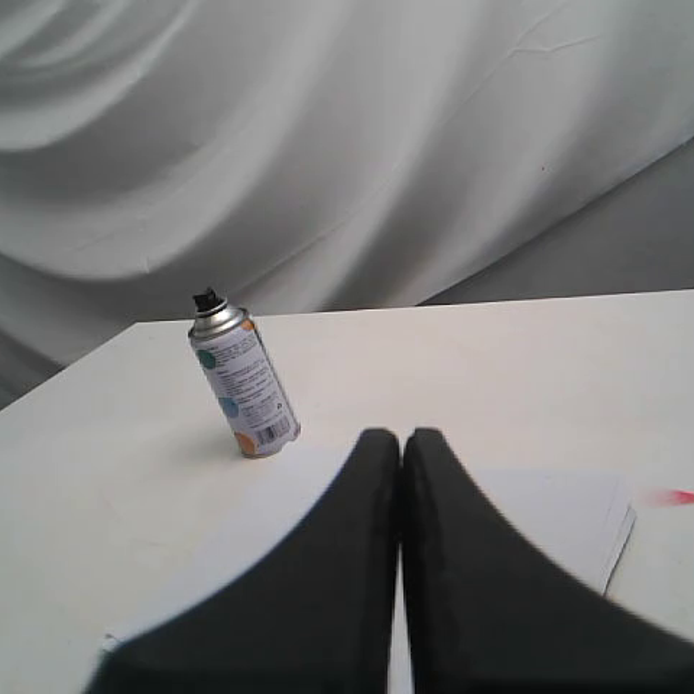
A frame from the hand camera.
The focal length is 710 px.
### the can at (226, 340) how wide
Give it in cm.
approximately 5.9 cm

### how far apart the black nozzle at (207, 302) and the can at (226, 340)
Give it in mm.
approximately 39 mm

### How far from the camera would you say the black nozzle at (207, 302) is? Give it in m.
approximately 0.634 m

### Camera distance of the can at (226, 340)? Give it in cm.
approximately 62.5 cm

